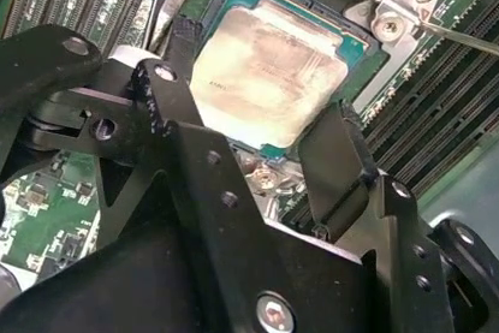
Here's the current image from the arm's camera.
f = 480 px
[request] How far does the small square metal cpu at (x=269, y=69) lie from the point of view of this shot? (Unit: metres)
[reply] Approx. 0.146 m.
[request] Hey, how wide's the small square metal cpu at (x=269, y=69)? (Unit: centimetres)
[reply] Approx. 4.3 cm.
